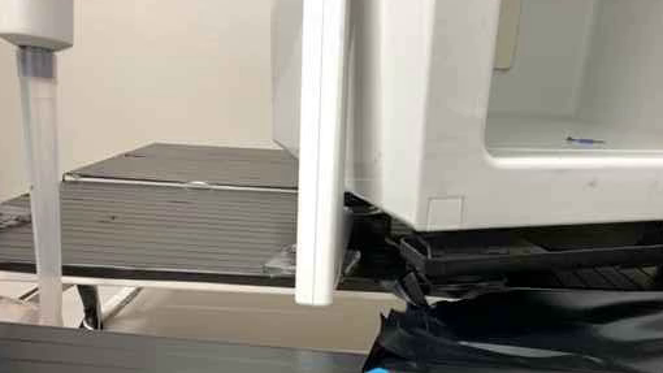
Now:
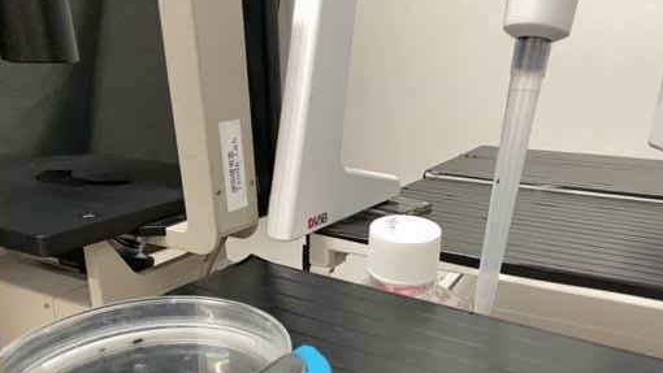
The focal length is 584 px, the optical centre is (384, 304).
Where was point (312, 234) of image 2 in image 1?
out of view
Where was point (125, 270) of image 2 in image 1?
out of view
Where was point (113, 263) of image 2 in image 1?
out of view
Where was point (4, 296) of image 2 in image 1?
out of view
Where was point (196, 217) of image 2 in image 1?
out of view
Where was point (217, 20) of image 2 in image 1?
out of view
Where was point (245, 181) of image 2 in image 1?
out of view
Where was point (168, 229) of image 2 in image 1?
out of view
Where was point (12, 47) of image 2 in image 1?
out of view
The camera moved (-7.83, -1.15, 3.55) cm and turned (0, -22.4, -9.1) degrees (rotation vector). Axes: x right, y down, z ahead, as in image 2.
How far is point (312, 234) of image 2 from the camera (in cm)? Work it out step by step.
Same point in image 1: out of view, so can't triangulate
Depth ≈ 30.3 cm
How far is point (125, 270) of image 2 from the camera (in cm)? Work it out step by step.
Same point in image 1: out of view, so can't triangulate
Depth ≈ 27.3 cm
